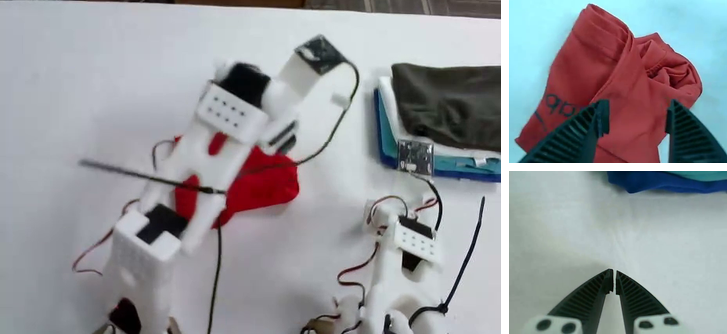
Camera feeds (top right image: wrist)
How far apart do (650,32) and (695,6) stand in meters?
0.048

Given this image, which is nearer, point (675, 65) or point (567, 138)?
point (567, 138)

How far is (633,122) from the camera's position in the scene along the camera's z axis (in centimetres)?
21.1

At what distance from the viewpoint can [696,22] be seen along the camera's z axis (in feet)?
0.714

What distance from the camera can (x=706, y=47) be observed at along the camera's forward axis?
0.725ft

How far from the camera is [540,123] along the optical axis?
0.217 meters

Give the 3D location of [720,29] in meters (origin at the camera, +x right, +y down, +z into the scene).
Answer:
(0.096, -0.049, 0.217)

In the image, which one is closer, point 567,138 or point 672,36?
point 567,138

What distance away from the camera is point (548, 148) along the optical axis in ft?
0.301

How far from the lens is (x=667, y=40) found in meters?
0.224

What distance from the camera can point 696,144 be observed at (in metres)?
0.093

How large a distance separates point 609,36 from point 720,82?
0.117 metres

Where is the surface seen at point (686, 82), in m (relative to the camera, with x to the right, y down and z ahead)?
(0.064, 0.001, 0.217)

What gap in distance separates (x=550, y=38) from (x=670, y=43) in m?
0.120

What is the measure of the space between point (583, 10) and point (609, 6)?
0.027 meters

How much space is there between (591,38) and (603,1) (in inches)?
1.73

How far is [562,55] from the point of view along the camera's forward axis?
8.40 inches

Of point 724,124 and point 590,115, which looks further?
point 724,124

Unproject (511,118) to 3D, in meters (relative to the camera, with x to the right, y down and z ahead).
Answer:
(-0.116, 0.040, 0.258)

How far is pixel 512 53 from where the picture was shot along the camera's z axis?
24.4 cm

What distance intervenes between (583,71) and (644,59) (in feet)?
0.185
